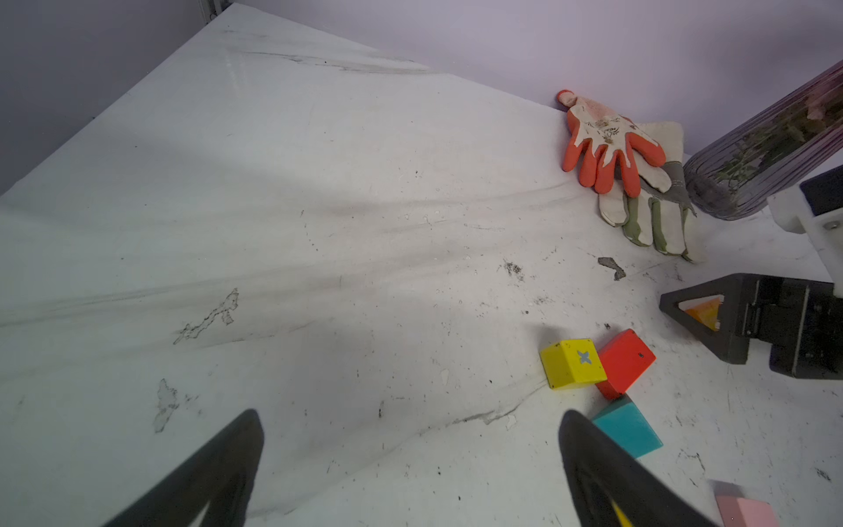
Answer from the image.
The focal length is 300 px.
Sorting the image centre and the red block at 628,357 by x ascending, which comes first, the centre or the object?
the centre

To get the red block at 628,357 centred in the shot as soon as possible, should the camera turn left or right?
right

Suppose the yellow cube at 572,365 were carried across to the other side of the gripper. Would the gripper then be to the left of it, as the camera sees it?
no

